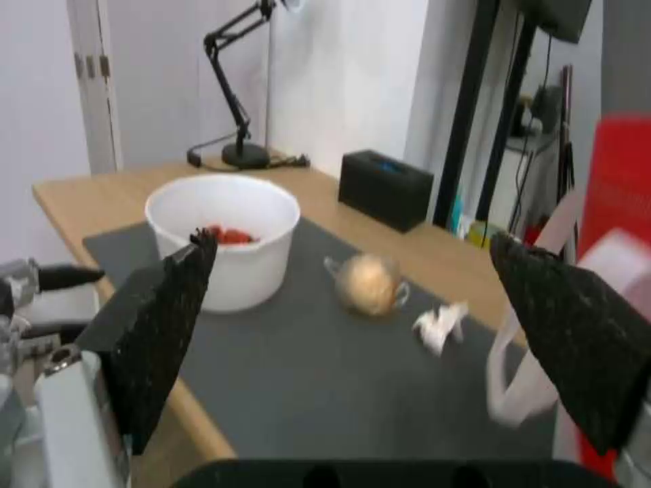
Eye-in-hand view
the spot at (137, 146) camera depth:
117 centimeters
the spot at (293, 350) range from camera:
43 centimeters
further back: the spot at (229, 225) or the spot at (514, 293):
The spot at (229, 225)
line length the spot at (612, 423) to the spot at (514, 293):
4 centimeters
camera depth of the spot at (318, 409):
37 centimeters
